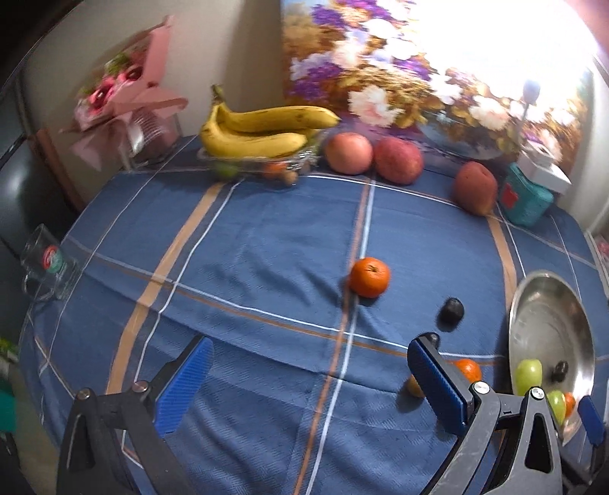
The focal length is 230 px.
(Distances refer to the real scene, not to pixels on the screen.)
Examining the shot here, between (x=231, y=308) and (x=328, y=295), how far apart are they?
0.10m

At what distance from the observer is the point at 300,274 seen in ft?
0.81

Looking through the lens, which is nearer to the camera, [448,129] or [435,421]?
[435,421]

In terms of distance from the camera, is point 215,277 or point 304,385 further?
point 215,277

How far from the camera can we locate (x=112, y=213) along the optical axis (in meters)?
0.34

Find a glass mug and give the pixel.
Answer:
(47,265)

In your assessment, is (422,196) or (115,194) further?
(115,194)

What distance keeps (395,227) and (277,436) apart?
10.35 inches

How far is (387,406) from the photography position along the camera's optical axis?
17.0 centimetres

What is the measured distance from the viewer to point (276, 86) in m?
0.36

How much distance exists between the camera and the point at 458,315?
0.645ft

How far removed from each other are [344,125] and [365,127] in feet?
0.12

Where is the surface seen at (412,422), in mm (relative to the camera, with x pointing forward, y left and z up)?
(159, -93, -138)

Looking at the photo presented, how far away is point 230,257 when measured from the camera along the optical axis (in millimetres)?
262

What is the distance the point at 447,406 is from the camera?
0.213 ft

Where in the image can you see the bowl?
(540,301)

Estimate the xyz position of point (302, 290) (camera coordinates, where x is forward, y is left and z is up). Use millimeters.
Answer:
(236, 6, -23)

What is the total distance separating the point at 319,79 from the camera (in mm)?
290

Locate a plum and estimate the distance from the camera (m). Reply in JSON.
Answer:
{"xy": [451, 310], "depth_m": 0.199}

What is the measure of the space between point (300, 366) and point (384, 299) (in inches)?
4.18

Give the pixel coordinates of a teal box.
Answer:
(526, 199)
